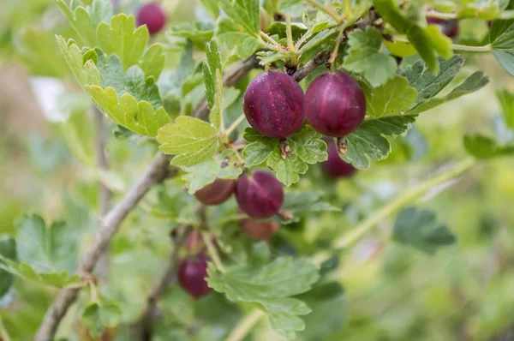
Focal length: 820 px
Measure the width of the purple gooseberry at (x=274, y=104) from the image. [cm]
1.7cm
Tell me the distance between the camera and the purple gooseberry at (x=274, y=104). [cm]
22.5cm
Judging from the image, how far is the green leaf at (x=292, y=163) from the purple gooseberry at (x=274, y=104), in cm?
1.9cm
